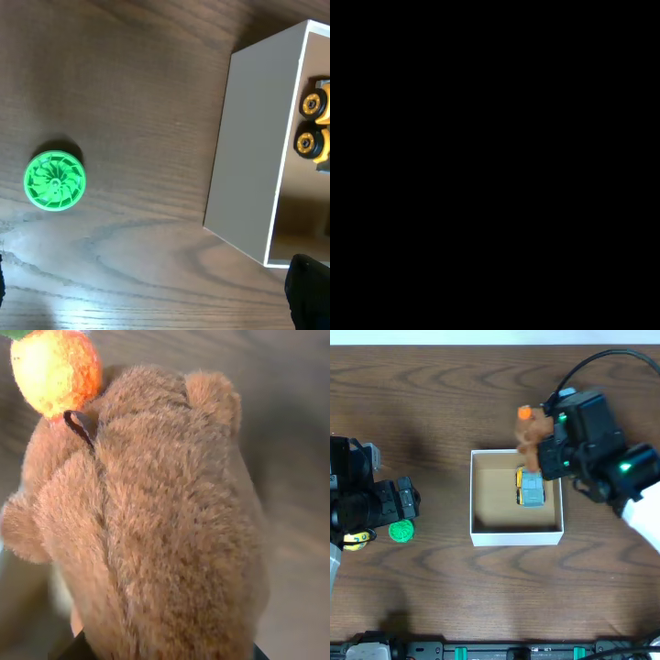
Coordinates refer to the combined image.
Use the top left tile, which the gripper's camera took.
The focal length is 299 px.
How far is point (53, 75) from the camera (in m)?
0.266
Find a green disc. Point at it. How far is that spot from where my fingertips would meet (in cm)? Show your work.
Where the fingertips would meet: at (137, 271), depth ≈ 9.5 cm
Green disc: at (55, 180), depth ≈ 24.9 cm
Forward = object depth − fingertip depth = 24.9 − 9.5 = 15.4 cm
Right of the fingertips ≈ -7.0 cm
Down from the fingertips ≈ -2.2 cm
Straight-line distance = √(forward² + right² + down²) = √(15.4² + (-7.0)² + (-2.2)²) = 17.1 cm
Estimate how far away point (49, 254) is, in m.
0.280
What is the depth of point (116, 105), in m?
0.284
